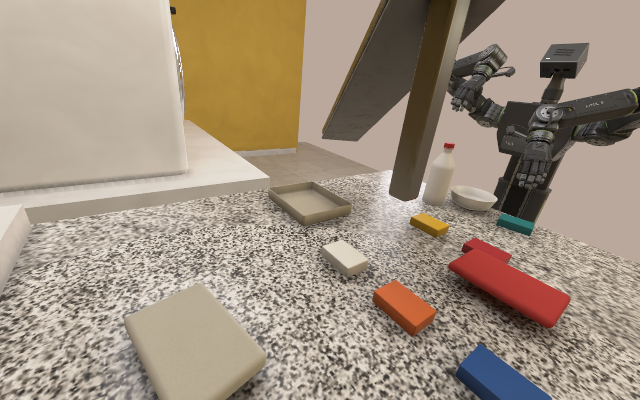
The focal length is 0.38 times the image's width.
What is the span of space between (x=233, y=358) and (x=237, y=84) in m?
4.398

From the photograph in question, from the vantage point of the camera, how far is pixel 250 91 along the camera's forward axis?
420.5 centimetres

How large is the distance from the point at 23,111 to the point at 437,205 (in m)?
1.884

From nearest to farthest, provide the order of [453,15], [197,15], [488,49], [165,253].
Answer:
[453,15] → [165,253] → [488,49] → [197,15]

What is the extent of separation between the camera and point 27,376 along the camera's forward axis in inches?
12.35

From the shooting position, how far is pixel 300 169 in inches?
164.12

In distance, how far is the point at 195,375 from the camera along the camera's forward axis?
0.957ft

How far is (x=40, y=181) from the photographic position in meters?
1.342

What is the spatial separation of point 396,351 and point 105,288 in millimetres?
495

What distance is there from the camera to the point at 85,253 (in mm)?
525

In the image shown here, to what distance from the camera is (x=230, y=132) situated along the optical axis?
426.5 cm

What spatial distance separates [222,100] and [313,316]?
13.930 ft

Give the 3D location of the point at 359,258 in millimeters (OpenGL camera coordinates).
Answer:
(84, -125, -554)

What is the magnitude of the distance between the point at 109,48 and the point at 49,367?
1557 mm

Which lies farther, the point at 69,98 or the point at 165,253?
the point at 69,98

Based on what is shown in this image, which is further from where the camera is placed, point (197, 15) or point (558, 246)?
point (197, 15)

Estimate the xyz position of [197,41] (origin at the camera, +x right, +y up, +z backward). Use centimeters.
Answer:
(-167.4, 216.6, -354.7)

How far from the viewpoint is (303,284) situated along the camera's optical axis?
0.503 meters

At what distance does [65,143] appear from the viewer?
1.343 metres

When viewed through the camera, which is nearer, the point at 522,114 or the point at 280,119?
the point at 522,114

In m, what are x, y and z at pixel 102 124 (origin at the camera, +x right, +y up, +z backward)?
(-1.173, 0.407, -1.399)

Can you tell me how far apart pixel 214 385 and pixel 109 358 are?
172mm

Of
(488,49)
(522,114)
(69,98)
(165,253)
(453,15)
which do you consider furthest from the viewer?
(69,98)
